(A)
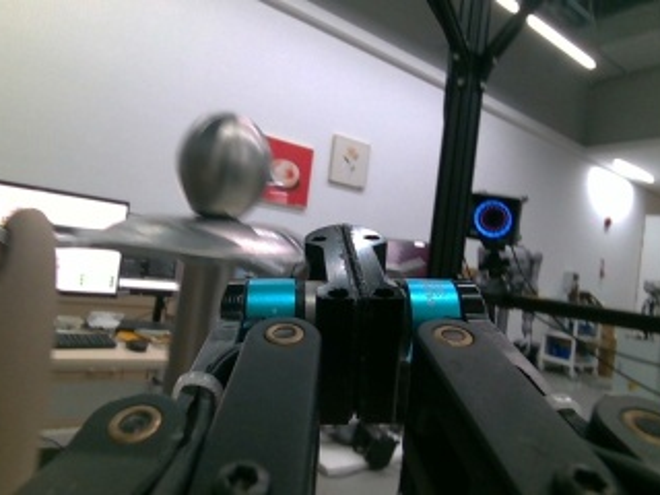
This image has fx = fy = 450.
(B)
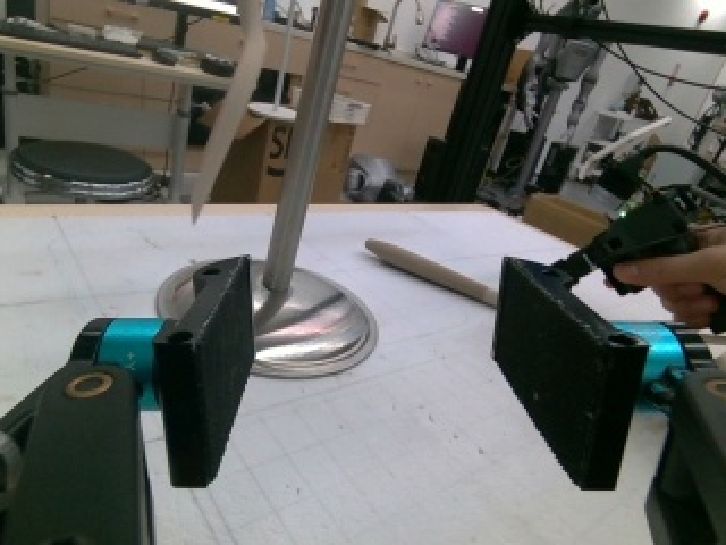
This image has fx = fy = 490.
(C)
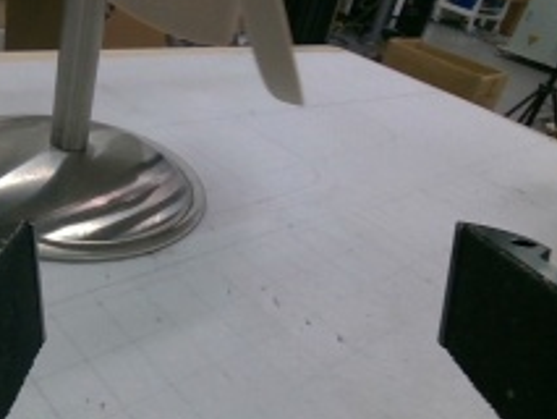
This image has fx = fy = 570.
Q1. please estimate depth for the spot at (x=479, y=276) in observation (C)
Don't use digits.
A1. ten centimetres

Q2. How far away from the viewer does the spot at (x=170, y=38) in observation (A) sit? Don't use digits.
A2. two hundred sixty-eight centimetres

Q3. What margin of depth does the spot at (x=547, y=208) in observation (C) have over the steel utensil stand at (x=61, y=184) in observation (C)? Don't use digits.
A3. eighteen centimetres

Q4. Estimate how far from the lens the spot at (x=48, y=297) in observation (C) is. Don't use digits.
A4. twenty-one centimetres

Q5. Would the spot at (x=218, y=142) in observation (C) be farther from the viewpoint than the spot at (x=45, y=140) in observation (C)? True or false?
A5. true

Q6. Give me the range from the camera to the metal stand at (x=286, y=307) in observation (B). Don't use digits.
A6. thirty-two centimetres

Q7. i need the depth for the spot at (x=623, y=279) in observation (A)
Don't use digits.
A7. five hundred seventy-four centimetres

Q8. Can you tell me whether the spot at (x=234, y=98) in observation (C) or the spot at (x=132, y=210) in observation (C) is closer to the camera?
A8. the spot at (x=132, y=210) in observation (C)

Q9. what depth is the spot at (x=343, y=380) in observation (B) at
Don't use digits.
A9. twenty-nine centimetres

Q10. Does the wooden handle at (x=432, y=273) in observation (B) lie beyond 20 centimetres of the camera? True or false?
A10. true

